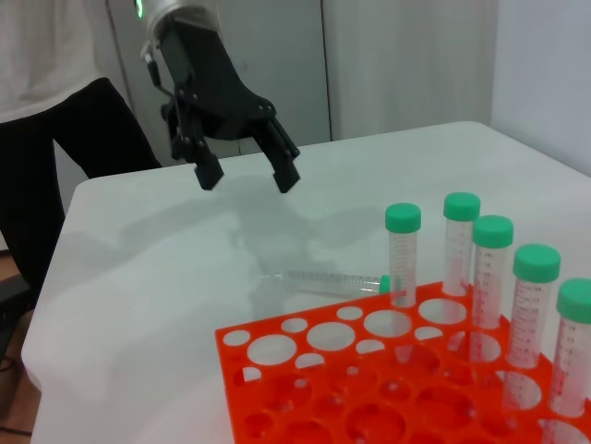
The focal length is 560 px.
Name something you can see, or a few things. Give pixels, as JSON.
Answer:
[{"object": "person", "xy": [54, 92]}]

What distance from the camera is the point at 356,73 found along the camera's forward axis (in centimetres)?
186.2

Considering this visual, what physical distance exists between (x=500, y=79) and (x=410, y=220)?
64.9cm

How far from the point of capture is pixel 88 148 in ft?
4.53

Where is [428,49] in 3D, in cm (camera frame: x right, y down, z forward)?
(29.4, -40.2, 130.1)

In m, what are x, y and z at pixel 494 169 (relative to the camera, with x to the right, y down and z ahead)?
(0.259, -0.072, 0.756)

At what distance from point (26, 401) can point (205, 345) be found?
53.01 inches

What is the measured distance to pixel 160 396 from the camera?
0.40 metres

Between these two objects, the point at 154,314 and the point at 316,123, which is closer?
the point at 154,314

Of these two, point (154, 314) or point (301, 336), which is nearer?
point (301, 336)

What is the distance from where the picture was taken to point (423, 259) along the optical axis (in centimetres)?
55.5

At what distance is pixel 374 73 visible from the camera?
5.537 ft

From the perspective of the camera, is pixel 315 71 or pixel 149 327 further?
pixel 315 71

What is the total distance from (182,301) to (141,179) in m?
0.33

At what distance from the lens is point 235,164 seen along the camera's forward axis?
83.0 centimetres

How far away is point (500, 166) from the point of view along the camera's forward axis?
765 millimetres

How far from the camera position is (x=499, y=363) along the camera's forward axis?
31.8cm

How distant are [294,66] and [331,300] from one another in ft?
6.22
